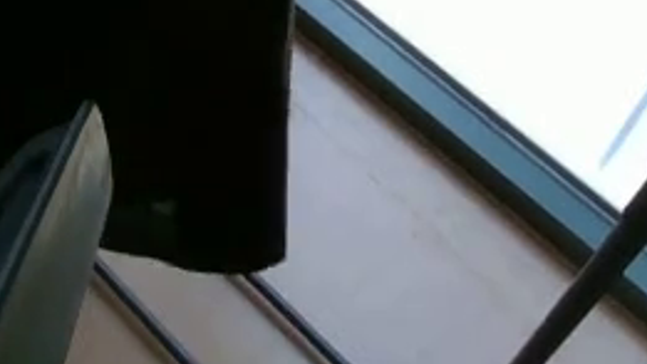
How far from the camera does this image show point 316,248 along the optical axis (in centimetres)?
126.2

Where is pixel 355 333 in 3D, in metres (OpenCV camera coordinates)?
(0.050, 0.223, 1.190)

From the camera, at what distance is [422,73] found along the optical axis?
145.7cm

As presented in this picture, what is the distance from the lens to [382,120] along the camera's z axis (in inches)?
55.82

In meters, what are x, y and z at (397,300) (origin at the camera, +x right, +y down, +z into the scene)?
(0.115, 0.181, 1.225)

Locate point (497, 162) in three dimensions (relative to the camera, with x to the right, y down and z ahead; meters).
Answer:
(0.295, -0.034, 1.352)

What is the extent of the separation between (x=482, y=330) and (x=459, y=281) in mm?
86

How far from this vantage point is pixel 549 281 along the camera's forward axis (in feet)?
4.15

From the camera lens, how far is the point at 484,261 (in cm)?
127.6

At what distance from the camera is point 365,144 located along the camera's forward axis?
4.536 feet

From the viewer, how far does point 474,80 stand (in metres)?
1.43

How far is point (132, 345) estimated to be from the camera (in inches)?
45.27

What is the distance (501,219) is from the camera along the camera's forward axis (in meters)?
1.32
